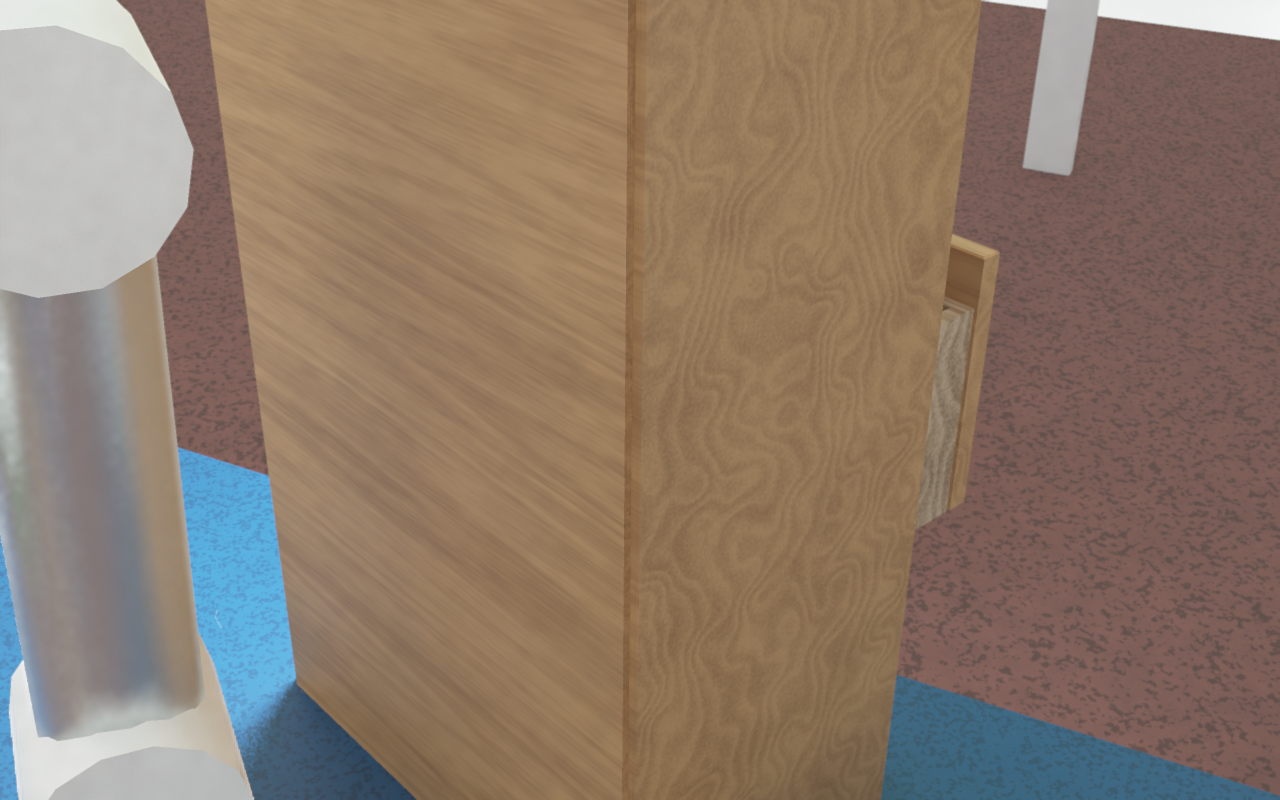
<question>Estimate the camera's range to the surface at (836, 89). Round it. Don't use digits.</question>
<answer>fifty-five centimetres</answer>
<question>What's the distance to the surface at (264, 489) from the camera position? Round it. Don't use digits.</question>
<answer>one hundred eight centimetres</answer>
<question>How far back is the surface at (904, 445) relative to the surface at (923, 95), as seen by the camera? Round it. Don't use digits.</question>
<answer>nine centimetres</answer>
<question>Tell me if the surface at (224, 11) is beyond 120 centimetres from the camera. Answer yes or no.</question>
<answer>no</answer>
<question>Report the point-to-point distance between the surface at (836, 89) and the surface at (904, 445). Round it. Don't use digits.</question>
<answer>nineteen centimetres</answer>
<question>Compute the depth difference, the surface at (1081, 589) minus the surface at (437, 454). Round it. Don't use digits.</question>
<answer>one hundred fifty-one centimetres</answer>
